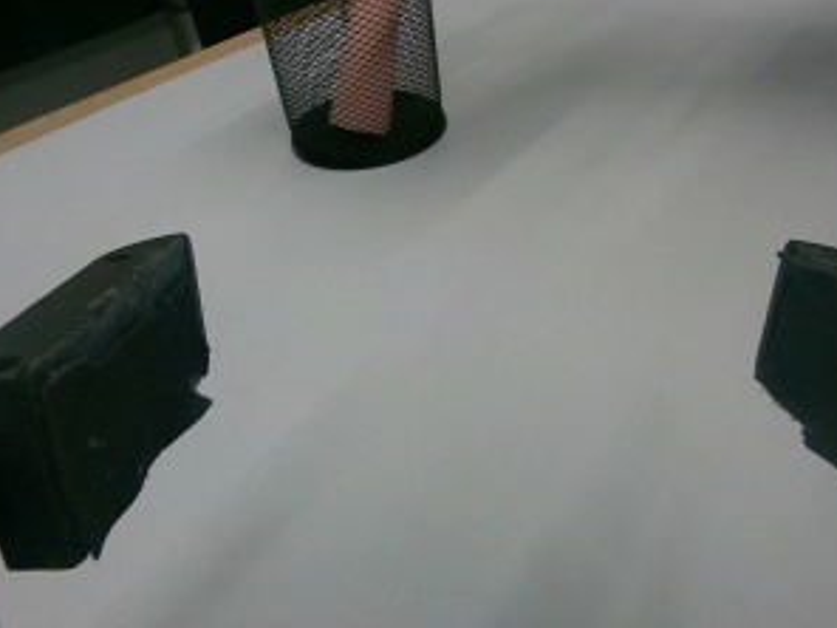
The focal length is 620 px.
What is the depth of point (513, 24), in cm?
45.1
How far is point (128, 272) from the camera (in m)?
0.082
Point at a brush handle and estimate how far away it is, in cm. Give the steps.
Location: (369, 41)
Opposite edges: (346, 36), (397, 43)
Span in pixels = √((397 - 346)² + (43 - 36)²) = 51 px
Real span ≈ 2.2 cm
Distance = focal length · real span / span in pixels = 620 · 2.2 / 51 = 26.7 cm
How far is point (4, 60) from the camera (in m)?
1.449
